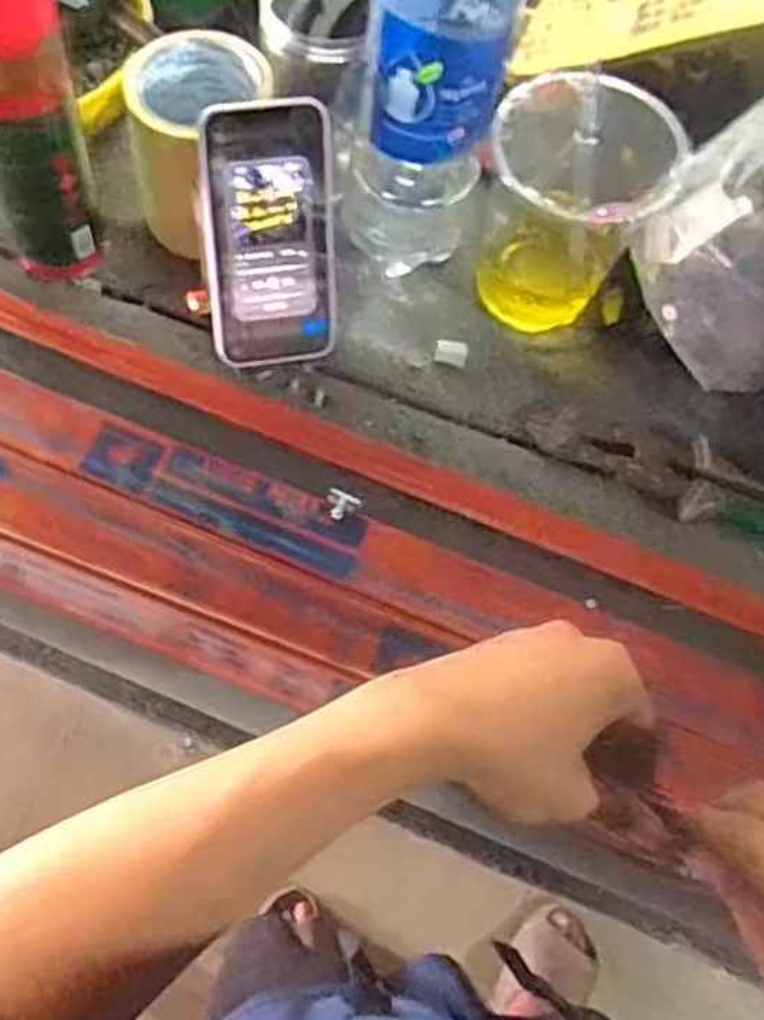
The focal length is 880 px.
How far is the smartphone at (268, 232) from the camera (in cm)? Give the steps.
Edge pixels: (264, 100), (271, 367)
True size across the line of sight ≈ 17.3 cm
Apparent size = sqrt((271 - 264)^2 + (367 - 100)^2) = 267 px
Depth = focal length * true size / apparent size = 880 * 17.3 / 267 = 57.0 cm
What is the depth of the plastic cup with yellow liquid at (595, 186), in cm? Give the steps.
Edge pixels: (562, 70), (562, 329)
True size across the line of sight ≈ 16.7 cm
Apparent size = 329 - 70 = 259 px
Depth = focal length * true size / apparent size = 880 * 16.7 / 259 = 56.7 cm
